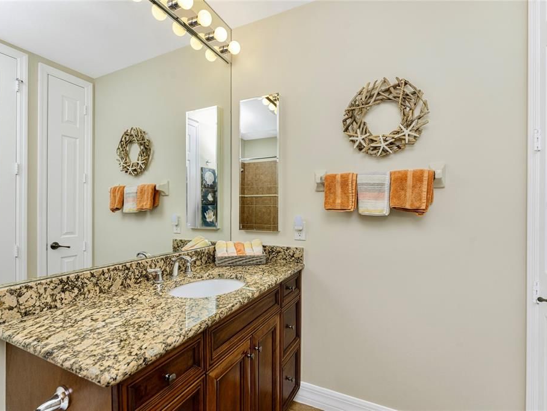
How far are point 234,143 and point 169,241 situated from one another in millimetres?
947

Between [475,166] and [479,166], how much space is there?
0.6 inches

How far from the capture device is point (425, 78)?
1570mm

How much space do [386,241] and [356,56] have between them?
1210mm

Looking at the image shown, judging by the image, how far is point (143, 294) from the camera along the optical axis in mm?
1225

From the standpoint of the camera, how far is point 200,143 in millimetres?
1932

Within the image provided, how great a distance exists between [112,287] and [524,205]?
2.06 meters

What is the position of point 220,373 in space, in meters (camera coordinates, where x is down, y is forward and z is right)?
(0.67, 1.07, -0.21)

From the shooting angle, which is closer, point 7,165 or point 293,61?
point 7,165

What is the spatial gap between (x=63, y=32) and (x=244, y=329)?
1.50m

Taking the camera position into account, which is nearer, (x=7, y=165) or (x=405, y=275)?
(x=7, y=165)

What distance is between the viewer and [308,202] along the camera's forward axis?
1.89 m

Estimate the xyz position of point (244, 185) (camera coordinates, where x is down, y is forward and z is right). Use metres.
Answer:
(-0.16, 2.10, -0.23)

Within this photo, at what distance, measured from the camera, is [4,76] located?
0.91m

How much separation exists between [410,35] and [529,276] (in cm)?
147

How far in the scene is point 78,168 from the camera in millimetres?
1146

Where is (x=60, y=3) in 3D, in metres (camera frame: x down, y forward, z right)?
(-0.83, 1.10, -0.88)

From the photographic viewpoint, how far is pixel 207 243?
76.7 inches

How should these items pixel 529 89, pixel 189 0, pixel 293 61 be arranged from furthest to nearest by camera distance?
pixel 293 61 → pixel 189 0 → pixel 529 89

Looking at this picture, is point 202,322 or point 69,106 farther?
point 69,106

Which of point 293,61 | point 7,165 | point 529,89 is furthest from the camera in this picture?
point 293,61

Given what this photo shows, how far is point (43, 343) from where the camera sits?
759mm

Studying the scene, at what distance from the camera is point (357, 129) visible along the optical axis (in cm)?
171
